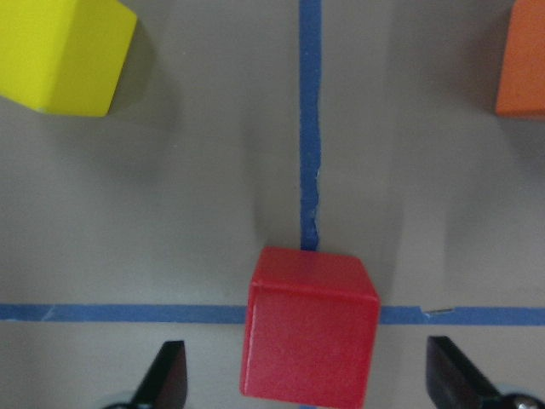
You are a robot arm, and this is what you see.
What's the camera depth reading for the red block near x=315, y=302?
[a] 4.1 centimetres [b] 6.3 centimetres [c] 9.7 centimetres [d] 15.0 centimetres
d
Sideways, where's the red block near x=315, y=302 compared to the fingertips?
right by 0.4 centimetres
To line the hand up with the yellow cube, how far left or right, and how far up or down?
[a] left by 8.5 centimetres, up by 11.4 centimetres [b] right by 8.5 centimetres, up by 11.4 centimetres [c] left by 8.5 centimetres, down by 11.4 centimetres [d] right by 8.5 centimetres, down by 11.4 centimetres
a
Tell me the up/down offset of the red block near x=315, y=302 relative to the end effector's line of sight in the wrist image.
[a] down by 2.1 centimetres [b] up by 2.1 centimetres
b
